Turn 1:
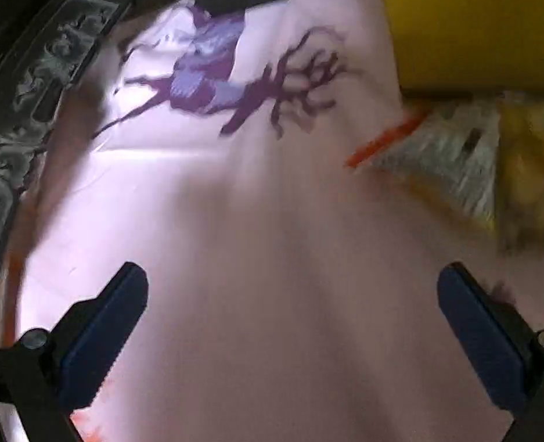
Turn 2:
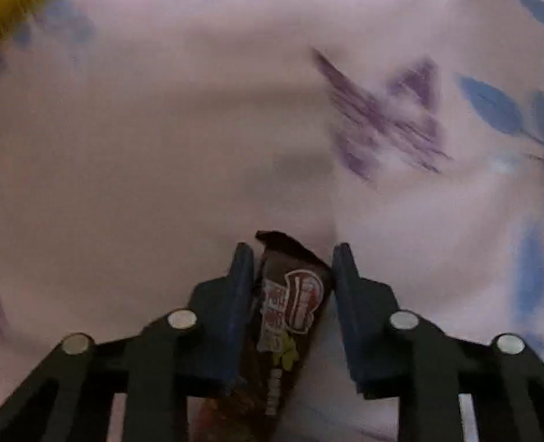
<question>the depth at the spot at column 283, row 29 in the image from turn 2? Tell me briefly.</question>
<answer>14 centimetres from the camera.</answer>
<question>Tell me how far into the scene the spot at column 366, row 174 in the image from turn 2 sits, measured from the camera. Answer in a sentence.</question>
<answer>It's 13 centimetres away.</answer>
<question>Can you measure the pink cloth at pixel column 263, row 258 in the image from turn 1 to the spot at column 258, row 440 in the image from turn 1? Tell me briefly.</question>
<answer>Approximately 9 centimetres.</answer>
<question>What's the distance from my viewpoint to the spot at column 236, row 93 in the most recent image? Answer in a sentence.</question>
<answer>The spot at column 236, row 93 in the most recent image sits about 13 centimetres away.</answer>
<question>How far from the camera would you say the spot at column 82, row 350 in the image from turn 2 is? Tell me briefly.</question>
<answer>Somewhere near 7 centimetres.</answer>
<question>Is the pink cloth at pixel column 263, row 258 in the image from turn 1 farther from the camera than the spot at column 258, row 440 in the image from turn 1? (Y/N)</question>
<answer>Y.</answer>
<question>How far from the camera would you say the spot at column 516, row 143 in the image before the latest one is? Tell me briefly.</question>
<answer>Roughly 12 centimetres from the viewpoint.</answer>
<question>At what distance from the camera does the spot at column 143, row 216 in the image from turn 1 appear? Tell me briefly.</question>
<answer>22 centimetres from the camera.</answer>
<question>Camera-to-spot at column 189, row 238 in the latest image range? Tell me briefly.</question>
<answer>About 12 centimetres from the camera.</answer>
